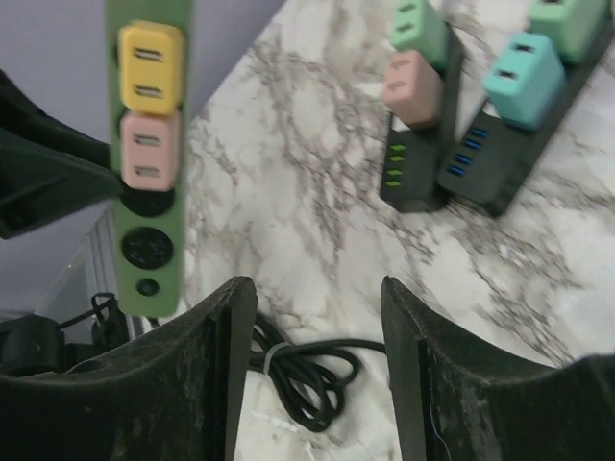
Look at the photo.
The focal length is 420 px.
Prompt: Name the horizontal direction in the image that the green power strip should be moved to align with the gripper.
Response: right

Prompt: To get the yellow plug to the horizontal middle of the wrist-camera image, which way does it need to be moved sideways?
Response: right

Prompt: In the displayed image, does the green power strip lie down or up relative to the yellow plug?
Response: down

